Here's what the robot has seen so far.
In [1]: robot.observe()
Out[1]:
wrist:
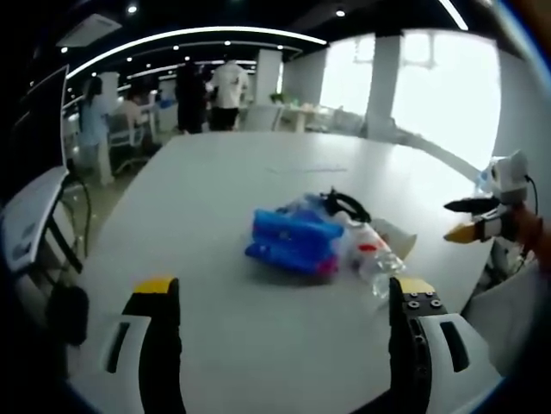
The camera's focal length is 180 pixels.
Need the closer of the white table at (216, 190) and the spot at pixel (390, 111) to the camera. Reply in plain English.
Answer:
I'd say the white table at (216, 190).
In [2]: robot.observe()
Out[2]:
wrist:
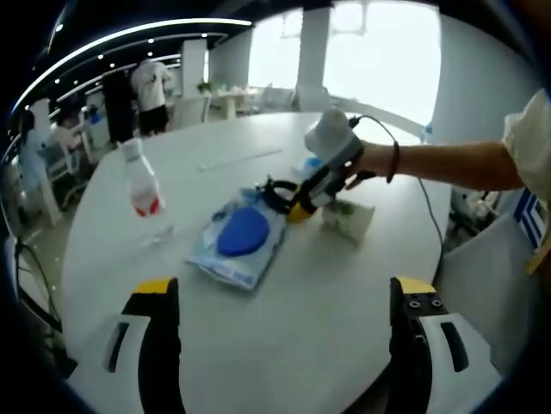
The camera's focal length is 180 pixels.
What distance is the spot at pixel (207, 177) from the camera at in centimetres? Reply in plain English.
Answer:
Roughly 43.6 cm.
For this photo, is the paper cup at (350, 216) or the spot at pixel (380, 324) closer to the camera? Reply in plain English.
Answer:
The spot at pixel (380, 324), by the look of it.
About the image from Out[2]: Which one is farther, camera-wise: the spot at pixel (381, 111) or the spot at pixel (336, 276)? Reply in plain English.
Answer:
The spot at pixel (381, 111), by depth.
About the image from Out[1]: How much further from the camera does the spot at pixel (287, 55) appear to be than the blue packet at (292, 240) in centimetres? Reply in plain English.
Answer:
My estimate is 438.6 cm.
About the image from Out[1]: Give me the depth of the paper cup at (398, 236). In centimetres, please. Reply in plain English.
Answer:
Close to 25.0 cm.
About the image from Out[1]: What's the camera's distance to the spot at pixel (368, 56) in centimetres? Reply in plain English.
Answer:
I'd say 237.0 cm.
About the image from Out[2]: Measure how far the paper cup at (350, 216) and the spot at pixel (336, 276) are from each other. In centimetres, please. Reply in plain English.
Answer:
Looks like 9.6 cm.
